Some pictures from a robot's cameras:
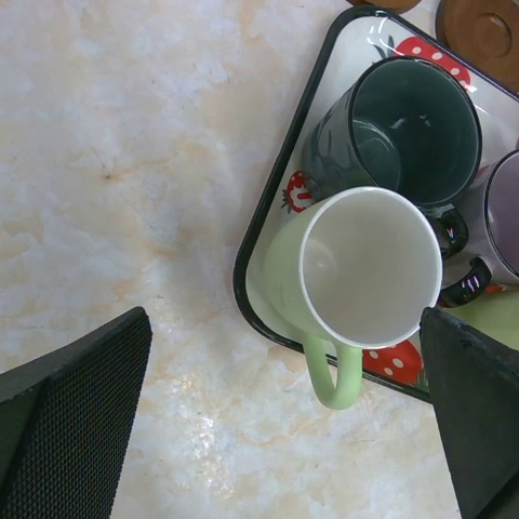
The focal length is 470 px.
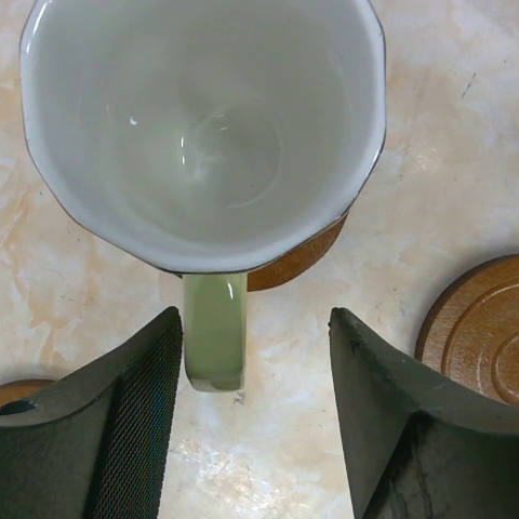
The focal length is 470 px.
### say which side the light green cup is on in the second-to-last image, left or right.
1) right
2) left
1

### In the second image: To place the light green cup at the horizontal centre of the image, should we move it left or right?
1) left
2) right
2

